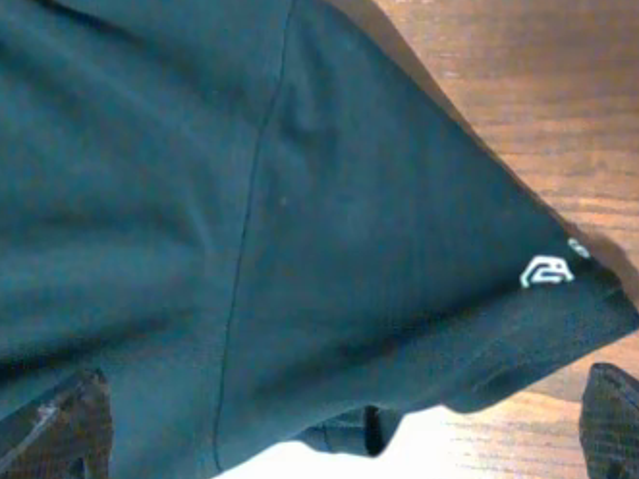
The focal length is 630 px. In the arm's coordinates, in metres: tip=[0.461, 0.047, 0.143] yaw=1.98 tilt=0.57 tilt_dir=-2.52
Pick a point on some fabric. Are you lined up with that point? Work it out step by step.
Fabric: pixel (91, 161)
Where the gripper would land: (395, 330)
Gap right in the picture ≈ -0.128 m
Gap up in the picture ≈ 0.069 m
Picture right, in the arm's axes = (cos(yaw), sin(yaw)) = (cos(1.98), sin(1.98)) = (-0.398, 0.917)
Picture up, in the arm's axes = (-sin(yaw), cos(yaw)) = (-0.917, -0.398)
Move = gap right × picture right + gap up × picture up = -0.128 × (-0.398, 0.917) + 0.069 × (-0.917, -0.398) = (-0.012, -0.145) m
Goal = tip + move = (0.461, 0.047) + (-0.012, -0.145) = (0.449, -0.098) m
Distance to move = √((-0.012)² + (-0.145)²) = 0.145 m
Lined up (within 0.02 m)? 0.145 ≥ 0.02, so no
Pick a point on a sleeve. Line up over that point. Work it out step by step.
Sleeve: pixel (427, 296)
Where the gripper would land: (395, 330)
Gap right in the picture ≈ 0.012 m
Gap up in the picture ≈ 0.013 m
Picture right, in the arm's axes = (cos(yaw), sin(yaw)) = (cos(1.98), sin(1.98)) = (-0.398, 0.917)
Picture up, in the arm's axes = (-sin(yaw), cos(yaw)) = (-0.917, -0.398)
Move = gap right × picture right + gap up × picture up = 0.012 × (-0.398, 0.917) + 0.013 × (-0.917, -0.398) = (-0.017, 0.006) m
Goal = tip + move = (0.461, 0.047) + (-0.017, 0.006) = (0.444, 0.053) m
Distance to move = √((-0.017)² + 0.006²) = 0.018 m
Lined up to begin with (within 0.02 m)? 0.018 < 0.02, so yes
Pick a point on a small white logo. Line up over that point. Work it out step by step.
Small white logo: pixel (547, 269)
Where the gripper would land: (395, 330)
Gap right in the picture ≈ 0.057 m
Gap up in the picture ≈ 0.023 m
Picture right, in the arm's axes = (cos(yaw), sin(yaw)) = (cos(1.98), sin(1.98)) = (-0.398, 0.917)
Picture up, in the arm's axes = (-sin(yaw), cos(yaw)) = (-0.917, -0.398)
Move = gap right × picture right + gap up × picture up = 0.057 × (-0.398, 0.917) + 0.023 × (-0.917, -0.398) = (-0.044, 0.043) m
Goal = tip + move = (0.461, 0.047) + (-0.044, 0.043) = (0.417, 0.090) m
Distance to move = √((-0.044)² + 0.043²) = 0.062 m
Lined up to begin with (within 0.02 m)? 0.062 ≥ 0.02, so no
